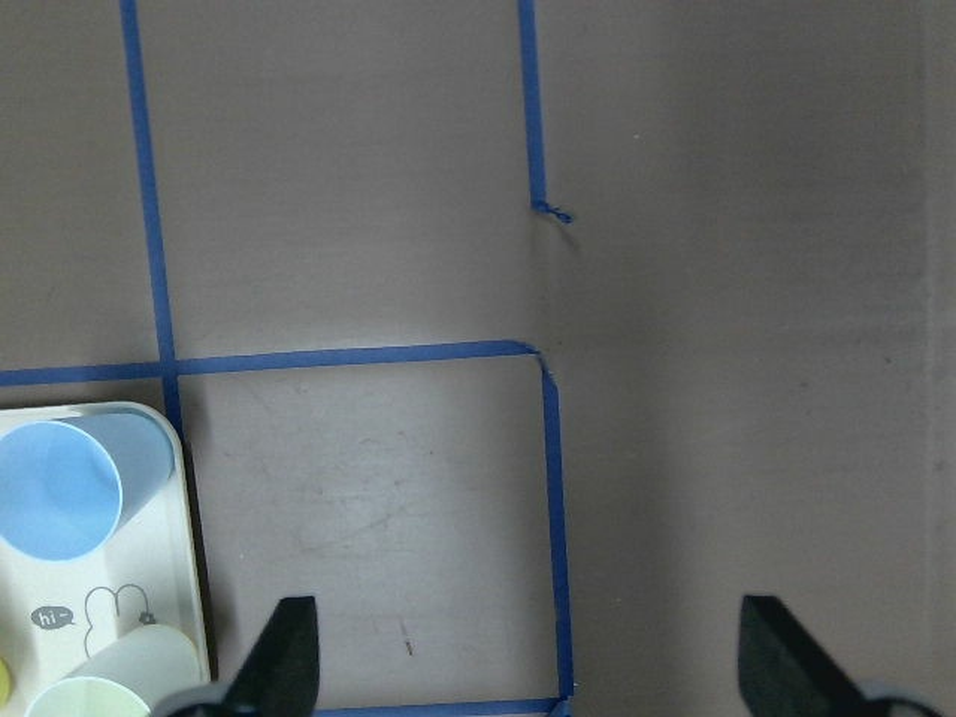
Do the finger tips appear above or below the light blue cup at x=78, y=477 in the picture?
Below
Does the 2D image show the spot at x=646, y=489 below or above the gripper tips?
Above
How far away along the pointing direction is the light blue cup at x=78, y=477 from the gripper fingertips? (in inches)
10.3 in
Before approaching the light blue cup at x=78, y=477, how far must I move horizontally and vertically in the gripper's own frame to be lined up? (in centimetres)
Left: 26.3 cm and down: 4.4 cm
